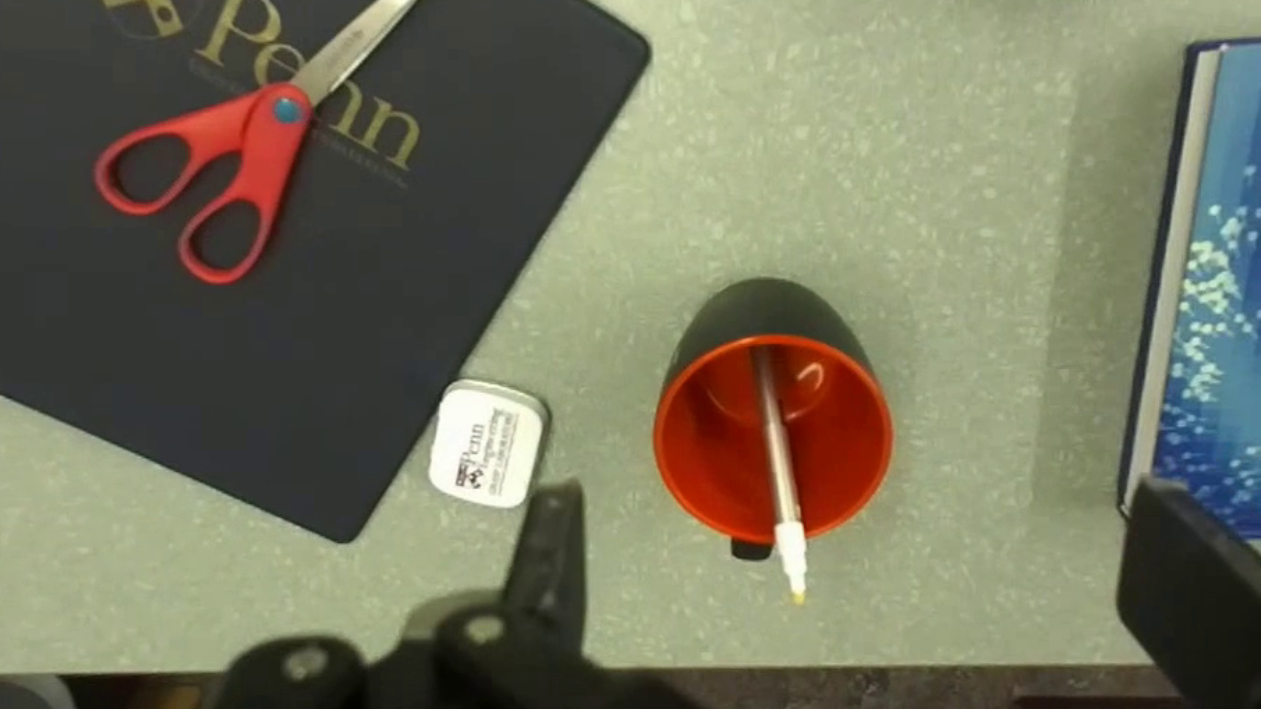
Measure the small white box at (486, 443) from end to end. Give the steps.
Actual span ≈ 5.0 cm
Edge pixels: (435, 431), (539, 457)
Span in pixels = √((539 - 435)² + (457 - 431)²) = 107 px
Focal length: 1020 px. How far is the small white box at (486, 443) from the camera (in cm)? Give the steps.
Distance from the camera = focal length × actual span / span in pixels = 1020 × 5.0 / 107 = 47.7 cm
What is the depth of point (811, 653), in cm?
53.6
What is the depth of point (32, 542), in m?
0.543
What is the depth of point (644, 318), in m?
0.458
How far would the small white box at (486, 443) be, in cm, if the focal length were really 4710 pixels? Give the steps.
Distance from the camera = focal length × actual span / span in pixels = 4710 × 5.0 / 107 = 220.1 cm
